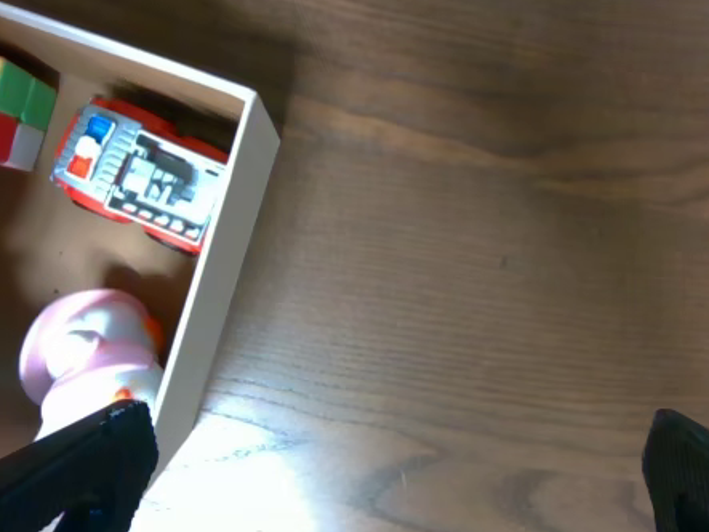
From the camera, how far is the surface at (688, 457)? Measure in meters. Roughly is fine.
It's roughly 0.08m from the lens.
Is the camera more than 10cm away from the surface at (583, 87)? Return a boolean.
true
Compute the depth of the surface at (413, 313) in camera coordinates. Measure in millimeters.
About 323mm.
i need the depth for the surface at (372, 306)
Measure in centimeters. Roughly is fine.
32cm.
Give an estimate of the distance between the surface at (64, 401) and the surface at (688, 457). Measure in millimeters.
Around 228mm.
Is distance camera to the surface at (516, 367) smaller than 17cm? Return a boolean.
false
